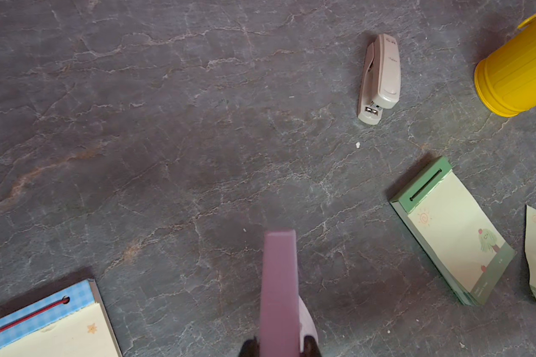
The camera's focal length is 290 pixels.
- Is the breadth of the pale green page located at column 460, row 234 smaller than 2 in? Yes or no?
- no
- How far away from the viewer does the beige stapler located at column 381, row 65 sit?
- Its depth is about 33.6 cm.
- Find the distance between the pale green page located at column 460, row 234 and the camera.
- 34.2 cm or so.
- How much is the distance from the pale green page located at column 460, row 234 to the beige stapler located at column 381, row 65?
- I get 21.1 cm.
